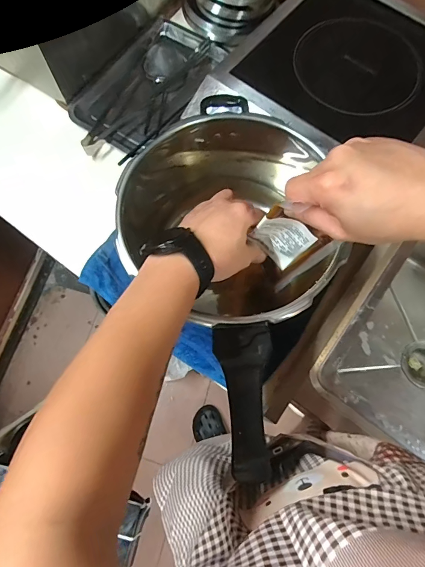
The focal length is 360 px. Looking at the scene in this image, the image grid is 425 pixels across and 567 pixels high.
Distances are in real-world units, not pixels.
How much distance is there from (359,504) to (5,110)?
32.84 inches

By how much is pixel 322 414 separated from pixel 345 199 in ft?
1.304

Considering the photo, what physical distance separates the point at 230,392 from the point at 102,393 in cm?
18.5

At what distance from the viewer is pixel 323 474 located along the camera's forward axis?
372mm

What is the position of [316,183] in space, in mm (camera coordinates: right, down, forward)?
(77, -73, 266)

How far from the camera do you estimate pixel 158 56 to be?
704 millimetres

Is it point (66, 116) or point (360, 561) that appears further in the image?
point (66, 116)

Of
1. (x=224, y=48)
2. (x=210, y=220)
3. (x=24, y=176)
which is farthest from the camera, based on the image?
(x=224, y=48)

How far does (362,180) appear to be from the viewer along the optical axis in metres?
0.254

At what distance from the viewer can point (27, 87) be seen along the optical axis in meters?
0.715

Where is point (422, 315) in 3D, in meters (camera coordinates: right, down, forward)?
(0.528, 0.079, 0.911)

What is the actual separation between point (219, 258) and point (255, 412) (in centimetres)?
16.1

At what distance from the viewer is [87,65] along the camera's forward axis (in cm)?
70.5

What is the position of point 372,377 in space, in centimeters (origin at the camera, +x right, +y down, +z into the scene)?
(36.9, 21.6, 83.9)

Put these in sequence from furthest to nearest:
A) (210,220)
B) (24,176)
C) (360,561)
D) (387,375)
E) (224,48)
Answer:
1. (387,375)
2. (224,48)
3. (24,176)
4. (210,220)
5. (360,561)

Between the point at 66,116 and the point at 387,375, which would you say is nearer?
the point at 66,116

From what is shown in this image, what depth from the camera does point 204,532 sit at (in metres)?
0.387

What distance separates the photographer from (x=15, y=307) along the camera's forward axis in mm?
1300

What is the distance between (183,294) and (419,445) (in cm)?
47.2

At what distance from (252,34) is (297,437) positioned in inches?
26.29

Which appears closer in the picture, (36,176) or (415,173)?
(415,173)

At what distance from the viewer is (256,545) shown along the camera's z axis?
260 millimetres

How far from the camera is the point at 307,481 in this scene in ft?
1.216
